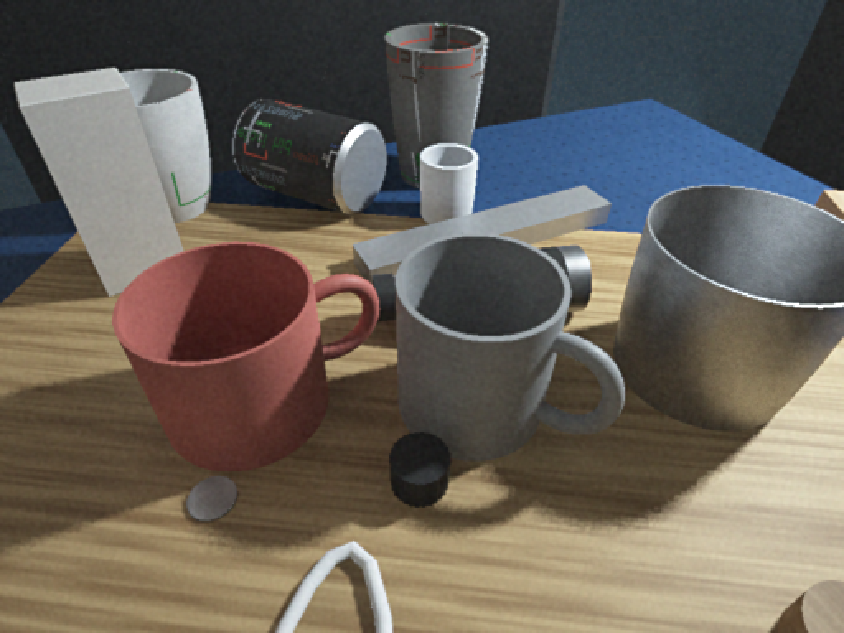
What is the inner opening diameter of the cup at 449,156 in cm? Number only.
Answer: 3.9
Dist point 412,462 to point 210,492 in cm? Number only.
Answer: 10.1
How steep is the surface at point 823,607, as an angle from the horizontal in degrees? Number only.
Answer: 0
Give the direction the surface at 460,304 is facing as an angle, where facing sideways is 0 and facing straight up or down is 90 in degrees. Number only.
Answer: 0
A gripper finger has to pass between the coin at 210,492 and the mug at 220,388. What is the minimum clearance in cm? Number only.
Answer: 0.4
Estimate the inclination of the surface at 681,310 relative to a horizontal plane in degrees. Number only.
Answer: 89
